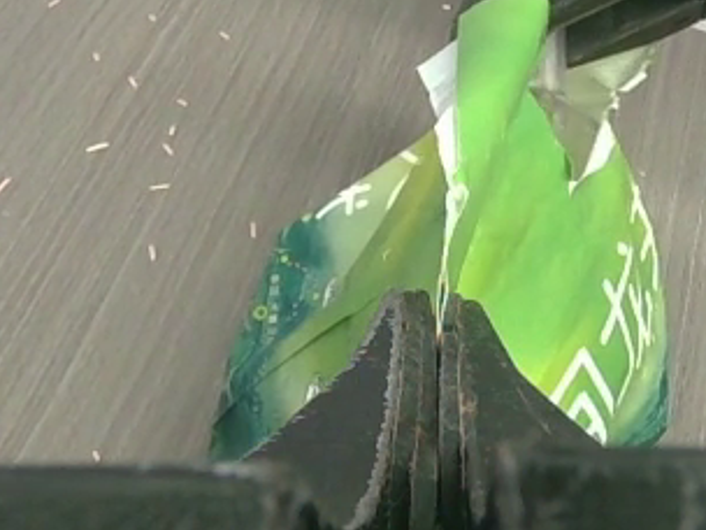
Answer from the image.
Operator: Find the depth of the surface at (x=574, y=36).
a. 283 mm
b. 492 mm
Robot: a
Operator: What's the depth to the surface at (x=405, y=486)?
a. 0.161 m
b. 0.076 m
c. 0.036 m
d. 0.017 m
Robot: b
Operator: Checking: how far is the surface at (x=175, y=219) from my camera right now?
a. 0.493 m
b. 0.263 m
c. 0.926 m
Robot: a
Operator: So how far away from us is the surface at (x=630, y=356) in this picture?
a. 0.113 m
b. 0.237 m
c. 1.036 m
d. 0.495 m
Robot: b
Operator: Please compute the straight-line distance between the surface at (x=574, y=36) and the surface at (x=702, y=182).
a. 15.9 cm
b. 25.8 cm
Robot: b
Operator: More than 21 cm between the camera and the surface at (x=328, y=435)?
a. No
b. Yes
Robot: a
